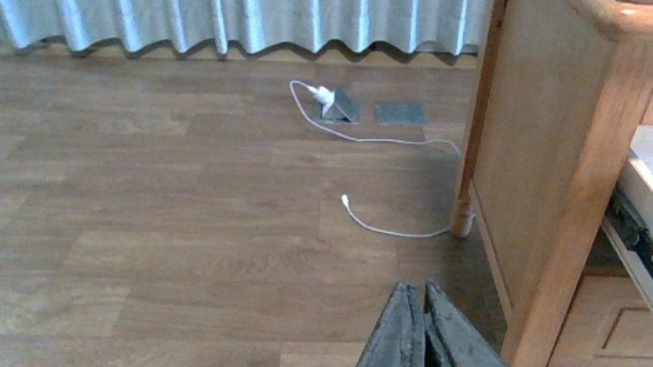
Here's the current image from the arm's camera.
In the photo, does the dresser near 562,133 appear to the left of the hand? Return a boolean.
Answer: false
Can you tell how far the dresser near 562,133 is from the camera? Round it.
Answer: 19 inches
